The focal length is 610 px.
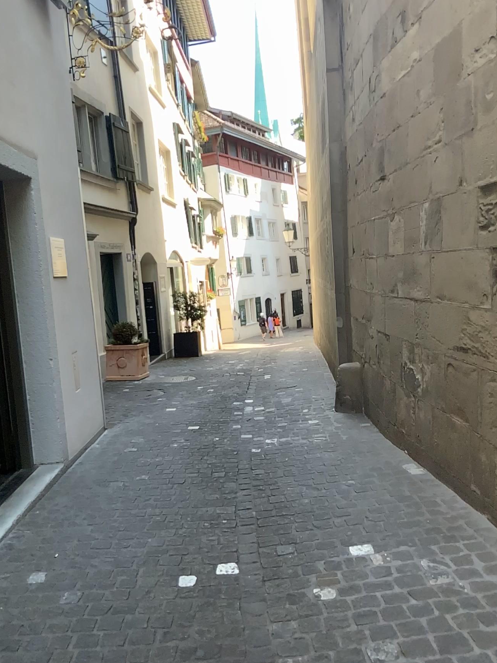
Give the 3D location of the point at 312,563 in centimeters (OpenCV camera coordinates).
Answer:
(29, 105, 283)

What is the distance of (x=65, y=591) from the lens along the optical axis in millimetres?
2681

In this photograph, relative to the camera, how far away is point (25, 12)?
433cm

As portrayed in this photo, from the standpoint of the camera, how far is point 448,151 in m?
3.30

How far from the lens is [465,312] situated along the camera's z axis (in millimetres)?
3230

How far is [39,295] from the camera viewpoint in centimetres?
434

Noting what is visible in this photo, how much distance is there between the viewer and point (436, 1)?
3397 millimetres

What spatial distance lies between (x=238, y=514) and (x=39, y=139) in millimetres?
2956

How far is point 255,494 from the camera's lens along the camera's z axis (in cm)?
381

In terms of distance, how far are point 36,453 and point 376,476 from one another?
2.39m

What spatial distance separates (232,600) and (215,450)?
7.34 ft

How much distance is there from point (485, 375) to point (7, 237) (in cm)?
325

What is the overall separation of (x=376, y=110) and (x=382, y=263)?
45.4 inches

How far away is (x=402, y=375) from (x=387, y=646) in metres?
2.37

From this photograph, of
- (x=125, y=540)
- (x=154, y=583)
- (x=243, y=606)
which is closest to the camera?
(x=243, y=606)

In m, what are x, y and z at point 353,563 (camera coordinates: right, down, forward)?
(0.47, 1.04, 2.78)

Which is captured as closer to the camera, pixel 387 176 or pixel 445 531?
pixel 445 531

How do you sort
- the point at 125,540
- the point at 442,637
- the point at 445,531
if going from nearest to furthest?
the point at 442,637, the point at 445,531, the point at 125,540

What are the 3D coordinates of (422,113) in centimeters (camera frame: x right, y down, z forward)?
(103, -130, 363)

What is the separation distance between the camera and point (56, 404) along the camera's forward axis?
4511 millimetres

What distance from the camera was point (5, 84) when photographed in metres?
3.82

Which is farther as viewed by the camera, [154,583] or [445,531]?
[445,531]

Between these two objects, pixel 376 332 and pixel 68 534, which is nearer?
pixel 68 534
